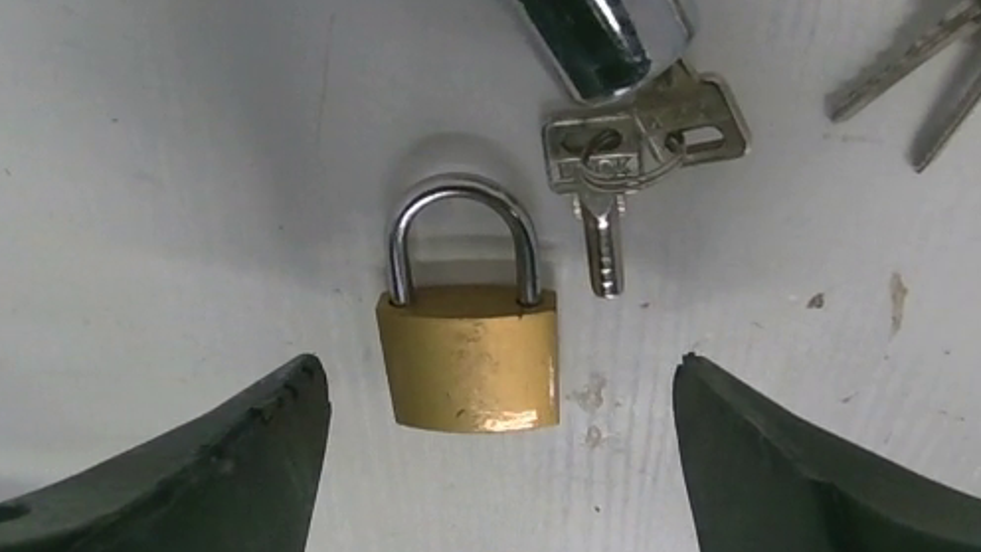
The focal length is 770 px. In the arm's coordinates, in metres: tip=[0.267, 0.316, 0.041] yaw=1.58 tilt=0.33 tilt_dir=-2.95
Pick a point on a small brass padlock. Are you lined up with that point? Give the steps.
Small brass padlock: pixel (469, 351)
Spot straight below the gripper: (504, 350)
Gap right in the picture ≈ -0.007 m
Gap up in the picture ≈ 0.000 m
Picture right, in the arm's axes = (cos(yaw), sin(yaw)) = (cos(1.58), sin(1.58)) = (-0.009, 1.000)
Picture up, in the arm's axes = (-sin(yaw), cos(yaw)) = (-1.000, -0.009)
Move = gap right · picture right + gap up · picture up = -0.007 · (-0.009, 1.000) + 0.000 · (-1.000, -0.009) = (0.000, -0.007) m
Goal = tip + move = (0.267, 0.316) + (0.000, -0.007) = (0.267, 0.309) m
Length of the move = √(0.000² + (-0.007)²) = 0.007 m
Lined up (within 0.02 m)? 0.007 < 0.02, so yes
